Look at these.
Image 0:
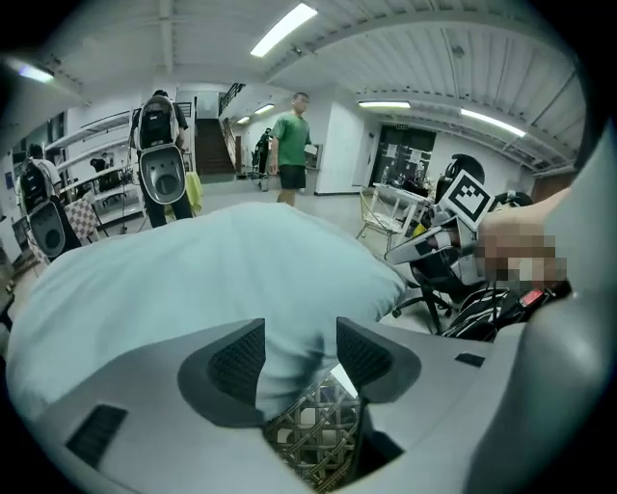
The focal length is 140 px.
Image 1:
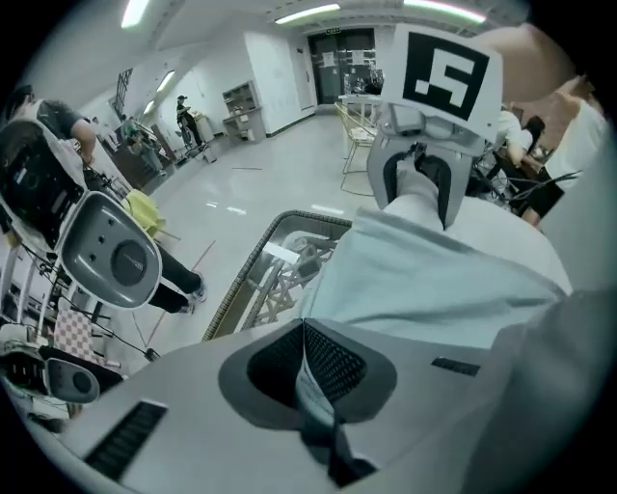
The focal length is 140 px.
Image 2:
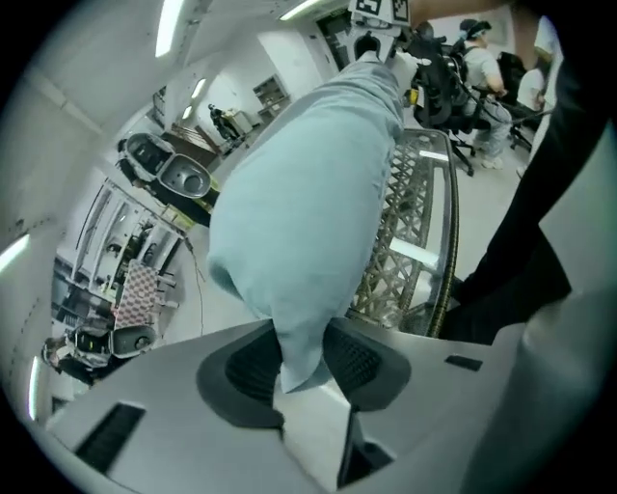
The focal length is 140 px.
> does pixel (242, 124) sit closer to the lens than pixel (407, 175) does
No
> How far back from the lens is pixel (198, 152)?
13 feet
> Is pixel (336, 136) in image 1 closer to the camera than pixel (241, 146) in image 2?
Yes
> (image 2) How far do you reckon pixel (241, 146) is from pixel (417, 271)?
14 feet
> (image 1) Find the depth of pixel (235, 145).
10 feet
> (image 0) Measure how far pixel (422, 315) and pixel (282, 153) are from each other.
7 feet
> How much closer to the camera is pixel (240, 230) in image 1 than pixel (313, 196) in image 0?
8 feet
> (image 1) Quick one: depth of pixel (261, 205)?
5 feet
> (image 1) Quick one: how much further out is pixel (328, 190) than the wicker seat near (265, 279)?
4 feet
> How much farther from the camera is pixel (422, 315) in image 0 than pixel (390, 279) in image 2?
3 feet
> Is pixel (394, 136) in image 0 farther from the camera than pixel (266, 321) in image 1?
Yes
